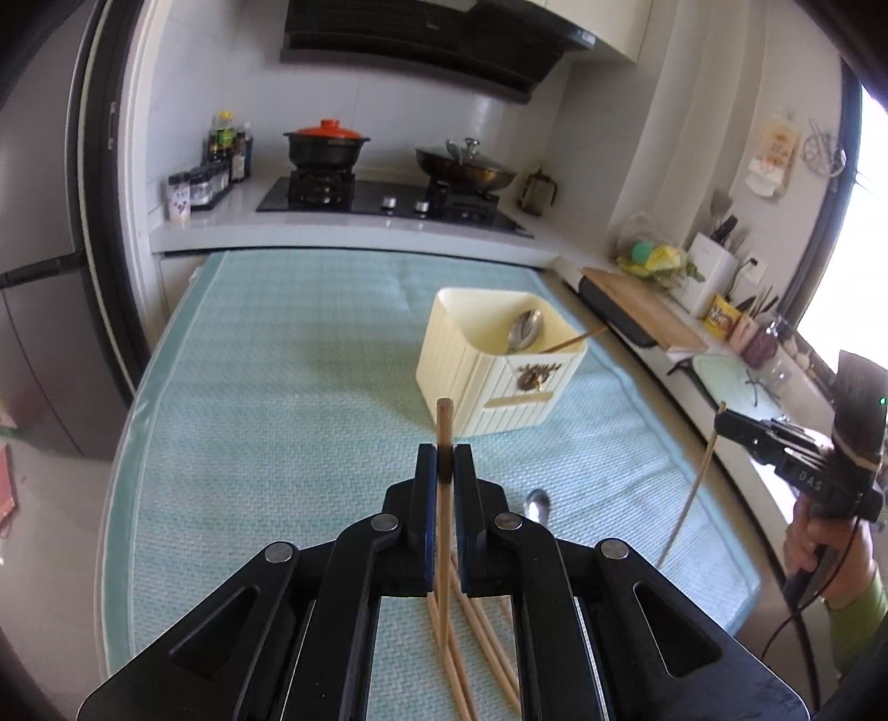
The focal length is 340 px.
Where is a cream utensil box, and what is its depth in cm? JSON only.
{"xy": [498, 391], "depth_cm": 35.3}
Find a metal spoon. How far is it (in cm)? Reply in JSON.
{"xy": [525, 329], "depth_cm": 45.2}
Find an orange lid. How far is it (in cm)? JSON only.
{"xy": [328, 128], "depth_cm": 72.3}
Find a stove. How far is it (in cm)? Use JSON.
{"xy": [303, 191], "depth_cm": 77.5}
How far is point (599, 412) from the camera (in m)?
0.50
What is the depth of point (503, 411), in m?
0.38
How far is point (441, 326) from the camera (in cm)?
37.1
